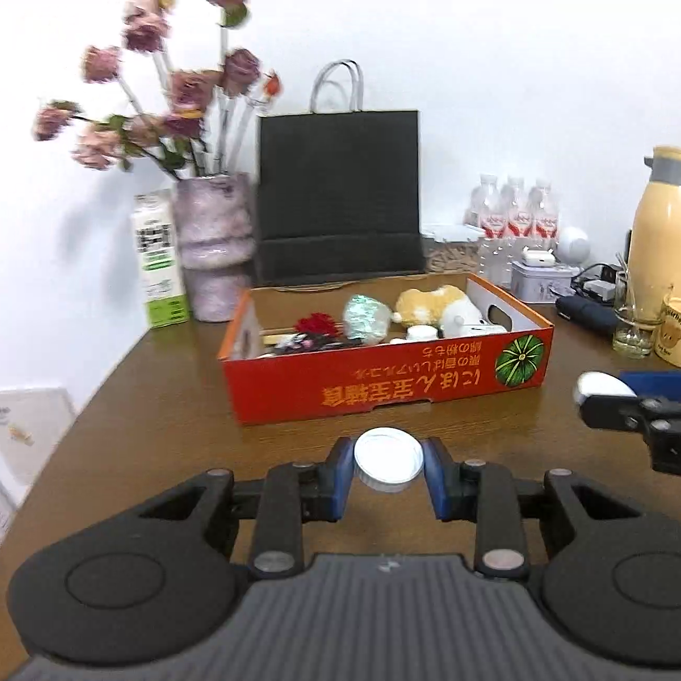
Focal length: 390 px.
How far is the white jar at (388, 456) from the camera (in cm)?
15.4
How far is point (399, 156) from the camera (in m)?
0.550
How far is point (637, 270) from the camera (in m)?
0.549
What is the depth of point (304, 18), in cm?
50.0
